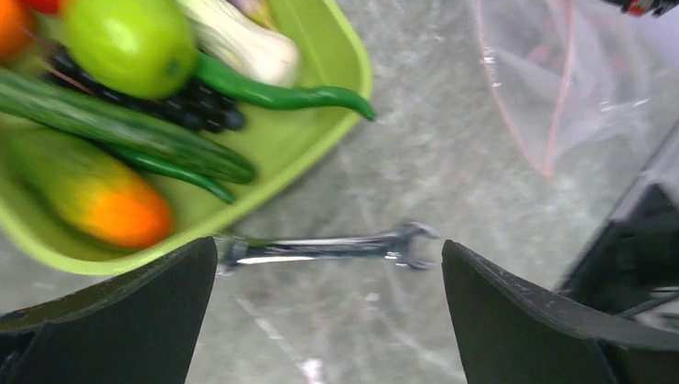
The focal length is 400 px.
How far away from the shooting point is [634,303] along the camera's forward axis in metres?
0.41

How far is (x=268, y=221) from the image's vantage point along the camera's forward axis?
1.150ft

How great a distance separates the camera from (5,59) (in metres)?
0.30

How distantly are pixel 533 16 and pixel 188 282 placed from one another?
0.52 m

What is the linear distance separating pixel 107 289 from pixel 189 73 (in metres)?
0.26

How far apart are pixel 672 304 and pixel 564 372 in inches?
20.20

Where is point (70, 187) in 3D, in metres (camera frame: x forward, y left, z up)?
(0.263, 0.179, 0.003)

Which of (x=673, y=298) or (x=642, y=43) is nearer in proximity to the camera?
(x=673, y=298)

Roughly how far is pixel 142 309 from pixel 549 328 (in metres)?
0.09

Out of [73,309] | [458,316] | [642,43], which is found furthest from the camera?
[642,43]

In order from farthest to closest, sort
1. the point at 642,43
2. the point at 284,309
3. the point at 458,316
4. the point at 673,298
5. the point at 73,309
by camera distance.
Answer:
the point at 642,43
the point at 673,298
the point at 284,309
the point at 458,316
the point at 73,309

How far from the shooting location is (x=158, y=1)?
10.50 inches

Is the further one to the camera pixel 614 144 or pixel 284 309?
pixel 614 144

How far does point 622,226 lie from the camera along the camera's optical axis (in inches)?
17.23

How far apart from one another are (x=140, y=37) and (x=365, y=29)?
237 mm

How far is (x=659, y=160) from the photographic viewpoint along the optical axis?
48.1 centimetres

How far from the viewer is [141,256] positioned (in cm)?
24.6

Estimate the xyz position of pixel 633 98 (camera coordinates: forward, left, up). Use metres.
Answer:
(0.497, -0.375, 0.120)

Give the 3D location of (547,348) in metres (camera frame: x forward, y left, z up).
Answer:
(0.071, -0.038, -0.029)

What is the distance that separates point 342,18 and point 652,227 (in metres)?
0.38

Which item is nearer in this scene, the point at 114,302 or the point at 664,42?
the point at 114,302

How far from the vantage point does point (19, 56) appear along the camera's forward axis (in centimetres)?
30.9

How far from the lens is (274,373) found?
323 mm
